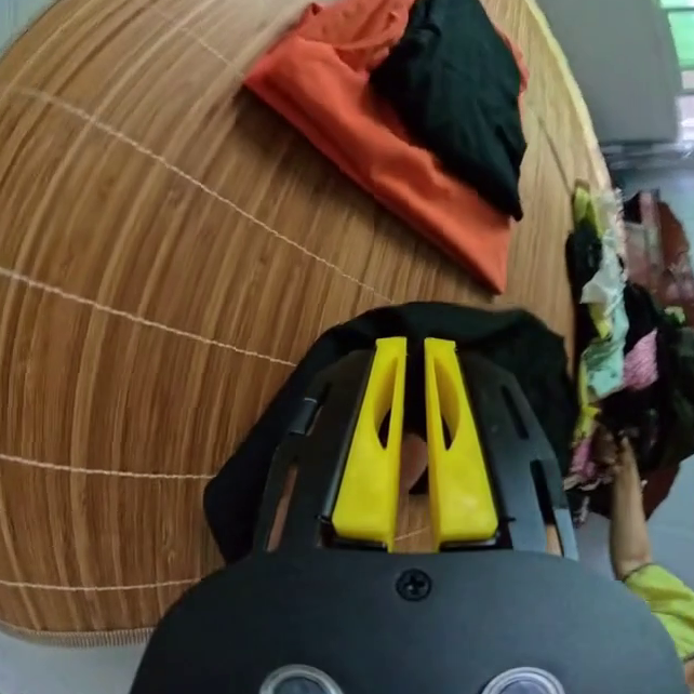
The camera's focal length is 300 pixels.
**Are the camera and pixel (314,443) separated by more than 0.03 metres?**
Yes.

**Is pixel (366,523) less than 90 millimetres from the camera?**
Yes.

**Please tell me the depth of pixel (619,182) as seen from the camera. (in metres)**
~1.484 metres.

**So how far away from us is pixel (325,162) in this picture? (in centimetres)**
~17.8 centimetres.

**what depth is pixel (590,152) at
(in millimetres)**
~832 millimetres.

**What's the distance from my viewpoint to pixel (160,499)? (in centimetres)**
~12.7 centimetres.

